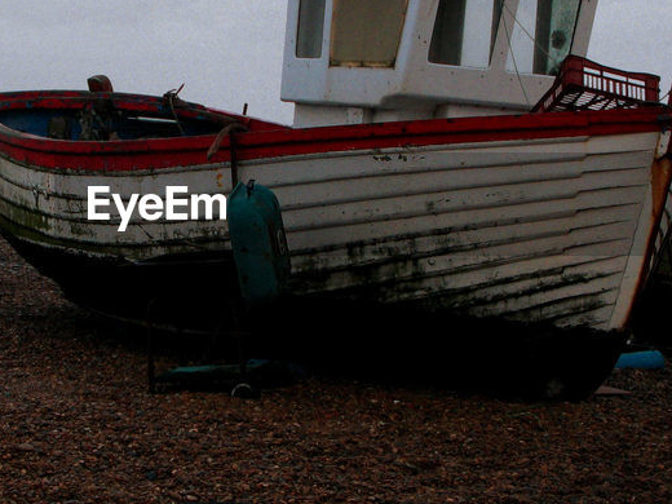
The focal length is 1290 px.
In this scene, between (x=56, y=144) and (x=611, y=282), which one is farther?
(x=56, y=144)

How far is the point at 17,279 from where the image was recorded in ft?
43.0

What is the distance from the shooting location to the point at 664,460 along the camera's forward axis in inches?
254

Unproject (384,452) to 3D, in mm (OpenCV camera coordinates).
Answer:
(233, 972, 6319)

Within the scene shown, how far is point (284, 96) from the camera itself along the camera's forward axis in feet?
30.9

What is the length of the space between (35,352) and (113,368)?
2.74 feet

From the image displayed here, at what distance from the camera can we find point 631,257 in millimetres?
7227

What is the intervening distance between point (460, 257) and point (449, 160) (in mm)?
573

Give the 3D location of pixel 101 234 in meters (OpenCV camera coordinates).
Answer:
(-1.65, -0.12, 9.04)

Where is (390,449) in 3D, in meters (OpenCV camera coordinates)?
(0.27, 0.97, 6.41)

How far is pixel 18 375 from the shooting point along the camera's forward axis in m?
7.92

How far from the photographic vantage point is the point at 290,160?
7.61m

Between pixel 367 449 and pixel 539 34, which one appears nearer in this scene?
pixel 367 449

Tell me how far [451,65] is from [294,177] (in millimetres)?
1658

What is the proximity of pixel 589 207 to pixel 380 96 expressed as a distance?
2.09m

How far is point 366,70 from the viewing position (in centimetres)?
876

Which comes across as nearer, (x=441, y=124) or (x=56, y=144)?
(x=441, y=124)

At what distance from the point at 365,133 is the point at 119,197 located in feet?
7.25

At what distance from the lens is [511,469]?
20.2 feet

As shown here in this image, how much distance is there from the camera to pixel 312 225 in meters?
7.67

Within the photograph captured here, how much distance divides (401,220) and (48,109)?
624 centimetres
